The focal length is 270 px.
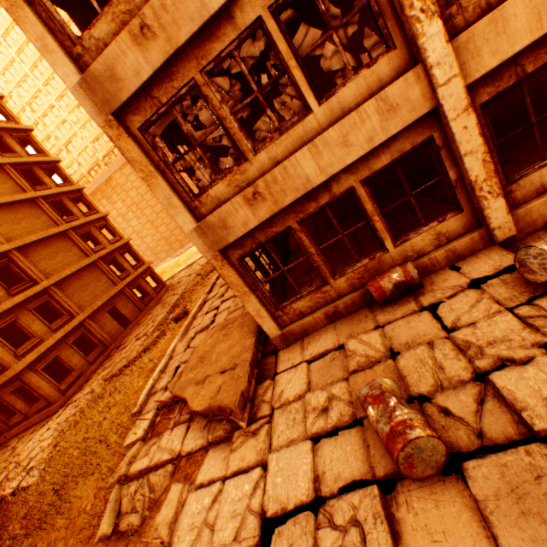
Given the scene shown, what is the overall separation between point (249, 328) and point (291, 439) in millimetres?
3357

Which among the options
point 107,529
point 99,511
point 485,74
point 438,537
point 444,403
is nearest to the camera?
point 438,537

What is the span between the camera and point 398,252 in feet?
18.3

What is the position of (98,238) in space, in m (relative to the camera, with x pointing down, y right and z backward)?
(-3.23, -15.93, -24.92)

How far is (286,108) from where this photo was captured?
17.4m

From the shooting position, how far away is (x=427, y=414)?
346 cm

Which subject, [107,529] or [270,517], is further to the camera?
[107,529]

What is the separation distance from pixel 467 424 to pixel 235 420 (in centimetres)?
387

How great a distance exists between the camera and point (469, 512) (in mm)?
2555

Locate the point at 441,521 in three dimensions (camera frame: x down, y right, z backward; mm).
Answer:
(2371, 1604, -2611)

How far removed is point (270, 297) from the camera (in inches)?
247

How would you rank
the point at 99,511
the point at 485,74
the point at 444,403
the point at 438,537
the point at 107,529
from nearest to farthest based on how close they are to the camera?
the point at 438,537 → the point at 444,403 → the point at 485,74 → the point at 107,529 → the point at 99,511

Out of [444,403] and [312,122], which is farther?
[312,122]

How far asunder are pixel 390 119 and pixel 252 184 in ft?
8.45

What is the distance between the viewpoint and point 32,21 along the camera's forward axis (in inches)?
170

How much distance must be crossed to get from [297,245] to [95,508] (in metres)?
9.69

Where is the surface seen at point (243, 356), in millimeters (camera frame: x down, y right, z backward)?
(1935, -705, -6352)

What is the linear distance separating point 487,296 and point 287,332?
3.85 metres

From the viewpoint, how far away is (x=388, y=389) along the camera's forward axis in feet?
11.0

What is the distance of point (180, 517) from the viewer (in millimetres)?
4477

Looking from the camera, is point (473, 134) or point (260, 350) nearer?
point (473, 134)

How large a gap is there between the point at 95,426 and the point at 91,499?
2.21 meters

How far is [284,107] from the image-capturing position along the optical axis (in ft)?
57.1
